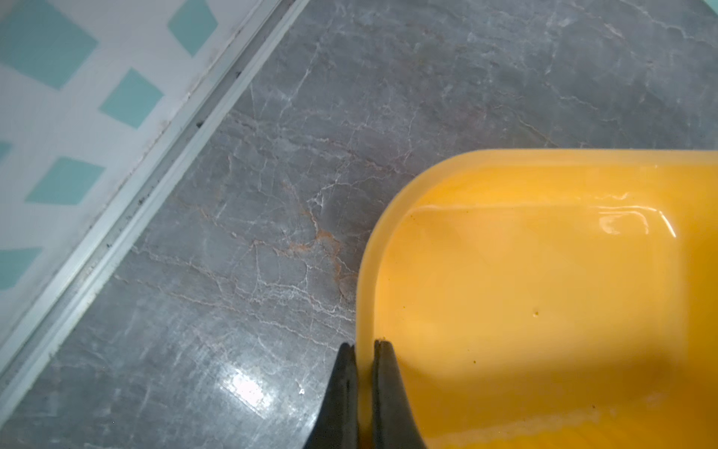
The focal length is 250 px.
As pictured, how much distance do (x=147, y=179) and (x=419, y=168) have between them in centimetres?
19.5

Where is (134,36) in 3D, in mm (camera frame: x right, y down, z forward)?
(-125, -93, 137)

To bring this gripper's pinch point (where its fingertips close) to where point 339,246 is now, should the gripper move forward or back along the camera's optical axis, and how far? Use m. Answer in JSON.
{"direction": "forward", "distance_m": 0.058}

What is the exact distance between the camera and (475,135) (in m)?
0.167

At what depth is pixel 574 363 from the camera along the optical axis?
157mm

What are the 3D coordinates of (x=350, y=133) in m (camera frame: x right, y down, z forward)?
(-0.007, -0.049, 0.157)

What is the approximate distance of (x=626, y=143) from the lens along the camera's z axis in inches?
7.15

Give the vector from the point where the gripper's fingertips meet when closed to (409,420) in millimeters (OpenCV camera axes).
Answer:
(11, -7, -37)

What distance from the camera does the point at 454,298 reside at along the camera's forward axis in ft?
0.488

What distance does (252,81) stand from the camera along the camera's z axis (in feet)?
0.494

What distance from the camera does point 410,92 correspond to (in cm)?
16.2

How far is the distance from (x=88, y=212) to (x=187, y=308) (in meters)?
0.108

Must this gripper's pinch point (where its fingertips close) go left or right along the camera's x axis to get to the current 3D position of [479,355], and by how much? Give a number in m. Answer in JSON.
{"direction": "right", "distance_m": 0.069}

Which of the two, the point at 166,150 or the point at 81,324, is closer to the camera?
the point at 81,324

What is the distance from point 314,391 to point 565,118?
237 millimetres

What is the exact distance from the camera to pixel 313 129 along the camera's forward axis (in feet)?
0.506

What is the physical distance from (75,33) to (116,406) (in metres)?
0.177

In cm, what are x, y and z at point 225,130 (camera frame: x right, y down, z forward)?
(-8.1, -4.8, 14.8)

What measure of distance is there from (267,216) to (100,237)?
0.437 feet

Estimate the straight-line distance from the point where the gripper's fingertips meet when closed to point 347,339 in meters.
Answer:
0.061

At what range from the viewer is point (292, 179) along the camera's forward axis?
15.1 cm

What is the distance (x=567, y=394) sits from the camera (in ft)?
0.507

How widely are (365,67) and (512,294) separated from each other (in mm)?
161

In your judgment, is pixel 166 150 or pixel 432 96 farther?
pixel 166 150
